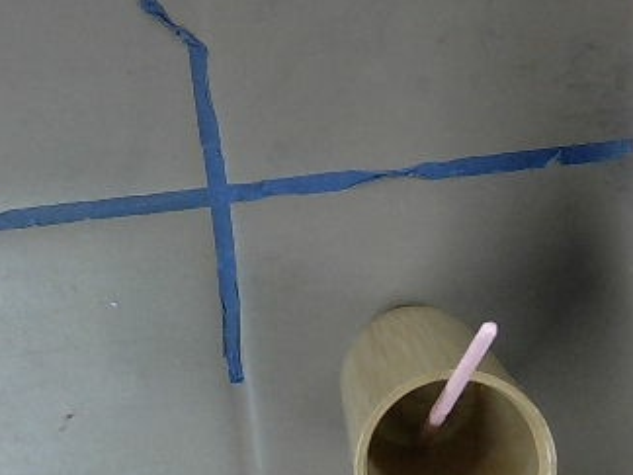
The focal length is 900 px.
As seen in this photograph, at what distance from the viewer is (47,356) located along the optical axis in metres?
0.481

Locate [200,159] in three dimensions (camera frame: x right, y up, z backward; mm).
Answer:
(-60, 41, -469)

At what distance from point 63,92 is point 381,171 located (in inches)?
6.63

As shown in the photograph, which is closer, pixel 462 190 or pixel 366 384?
pixel 366 384

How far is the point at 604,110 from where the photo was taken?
18.50 inches

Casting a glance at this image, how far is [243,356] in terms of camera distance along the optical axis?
484 millimetres

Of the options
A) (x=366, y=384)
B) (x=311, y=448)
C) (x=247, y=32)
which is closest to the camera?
(x=366, y=384)

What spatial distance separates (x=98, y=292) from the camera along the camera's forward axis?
1.565 feet

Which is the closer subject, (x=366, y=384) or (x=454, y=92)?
(x=366, y=384)

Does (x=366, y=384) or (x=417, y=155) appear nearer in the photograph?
(x=366, y=384)

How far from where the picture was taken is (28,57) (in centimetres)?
45.9

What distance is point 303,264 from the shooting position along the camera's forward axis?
1.567ft

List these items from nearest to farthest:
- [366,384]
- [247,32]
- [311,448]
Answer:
[366,384] < [247,32] < [311,448]

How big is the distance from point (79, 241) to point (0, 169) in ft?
0.178

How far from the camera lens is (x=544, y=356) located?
48.7 centimetres

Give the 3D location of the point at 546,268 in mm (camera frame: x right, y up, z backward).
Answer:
(122, -17, -481)

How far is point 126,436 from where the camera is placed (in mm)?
488

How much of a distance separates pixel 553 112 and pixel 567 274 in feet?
0.284

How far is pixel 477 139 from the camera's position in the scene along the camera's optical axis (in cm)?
47.1

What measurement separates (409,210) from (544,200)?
0.234 feet

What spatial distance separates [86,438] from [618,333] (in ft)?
0.960

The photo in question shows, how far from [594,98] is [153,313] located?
257 mm

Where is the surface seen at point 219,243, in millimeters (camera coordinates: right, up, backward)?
(-51, -3, -475)
